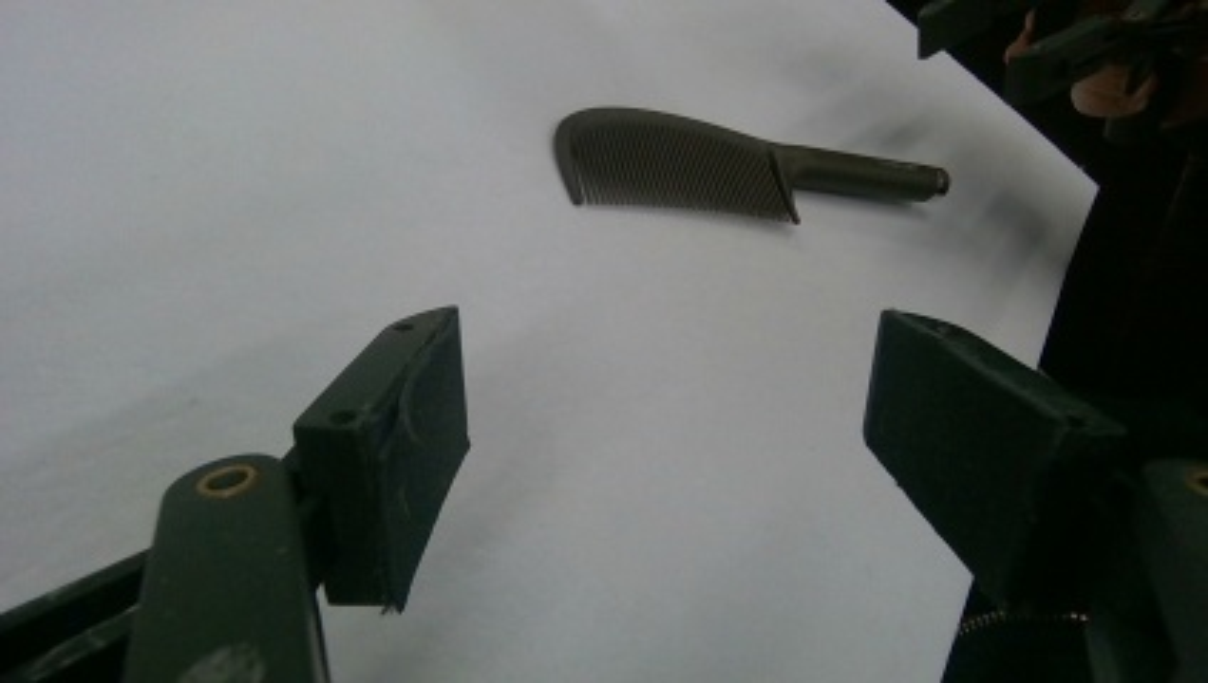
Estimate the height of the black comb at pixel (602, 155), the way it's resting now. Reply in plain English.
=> I'd say 0.7 in.
